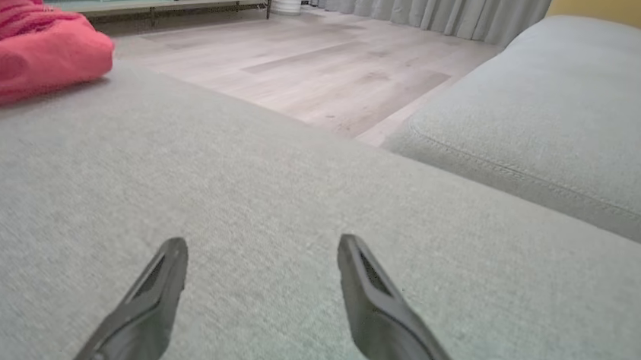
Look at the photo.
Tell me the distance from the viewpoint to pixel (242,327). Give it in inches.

5 in

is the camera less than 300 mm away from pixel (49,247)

Yes

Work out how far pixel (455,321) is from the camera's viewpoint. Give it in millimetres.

153 mm

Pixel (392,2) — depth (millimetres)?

3545 mm

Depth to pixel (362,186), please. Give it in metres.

0.24 m

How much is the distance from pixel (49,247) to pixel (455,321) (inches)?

7 in

